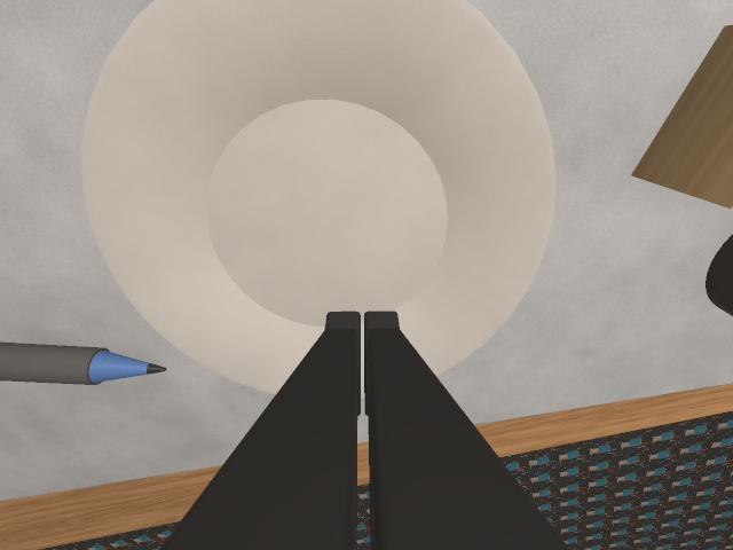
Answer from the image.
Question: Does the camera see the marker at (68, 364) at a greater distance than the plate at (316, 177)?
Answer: yep

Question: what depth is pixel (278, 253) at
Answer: 6 in

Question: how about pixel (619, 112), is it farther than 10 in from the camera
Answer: nope

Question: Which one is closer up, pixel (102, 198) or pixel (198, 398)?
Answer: pixel (102, 198)

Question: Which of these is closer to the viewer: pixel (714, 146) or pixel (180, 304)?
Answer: pixel (714, 146)

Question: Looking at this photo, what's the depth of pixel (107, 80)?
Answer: 4 in

